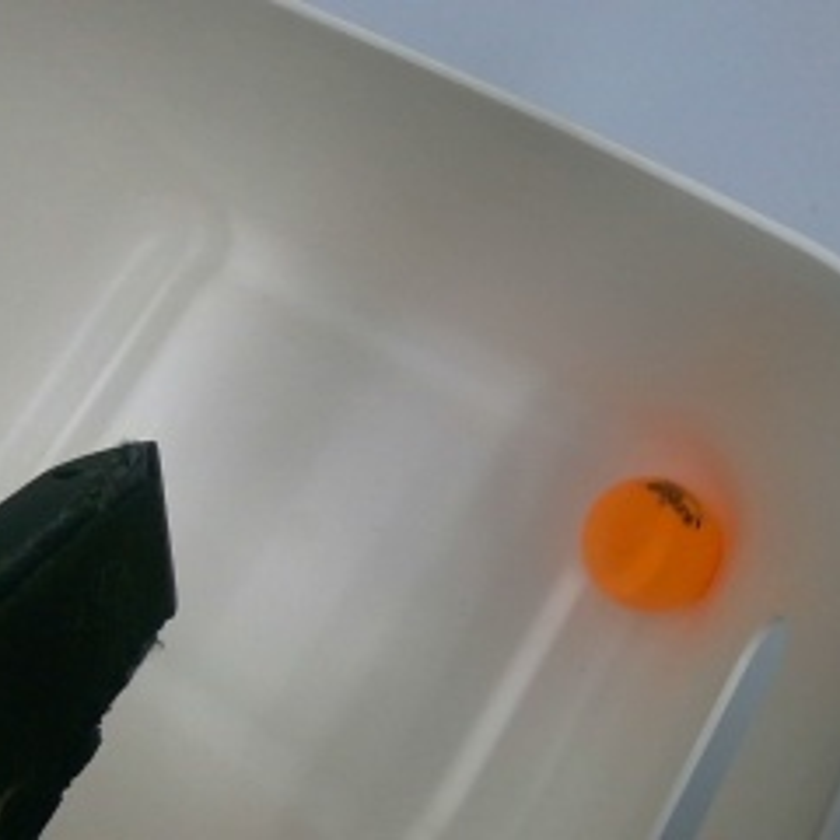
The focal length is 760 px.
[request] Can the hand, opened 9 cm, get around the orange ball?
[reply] yep
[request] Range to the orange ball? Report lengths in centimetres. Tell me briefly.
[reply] About 23.2 cm.
